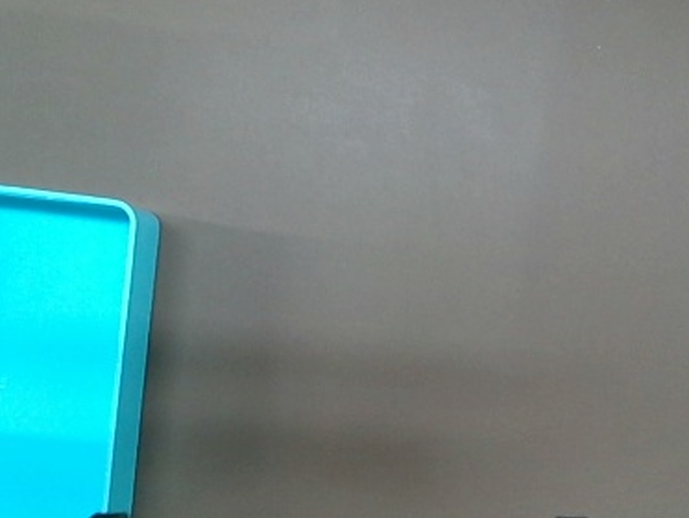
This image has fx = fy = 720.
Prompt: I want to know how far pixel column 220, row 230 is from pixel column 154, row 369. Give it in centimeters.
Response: My estimate is 12.6 centimeters.

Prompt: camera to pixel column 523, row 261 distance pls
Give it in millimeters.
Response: Depth: 586 millimeters.

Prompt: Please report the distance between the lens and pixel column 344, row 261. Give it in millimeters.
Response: That's 587 millimeters.

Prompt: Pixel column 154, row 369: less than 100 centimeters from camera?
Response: Yes

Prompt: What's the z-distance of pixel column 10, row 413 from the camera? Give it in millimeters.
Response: Its depth is about 591 millimeters.

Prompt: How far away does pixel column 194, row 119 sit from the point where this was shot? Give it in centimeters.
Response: Approximately 57.8 centimeters.

